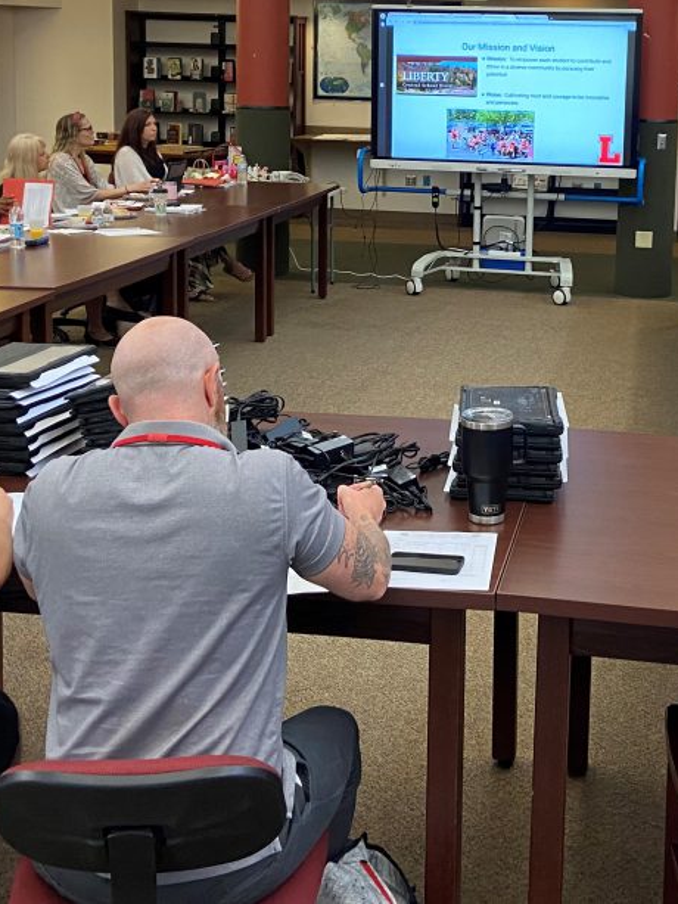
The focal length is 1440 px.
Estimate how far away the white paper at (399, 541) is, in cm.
232.6
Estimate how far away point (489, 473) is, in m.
2.479
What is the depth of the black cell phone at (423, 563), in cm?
226.9
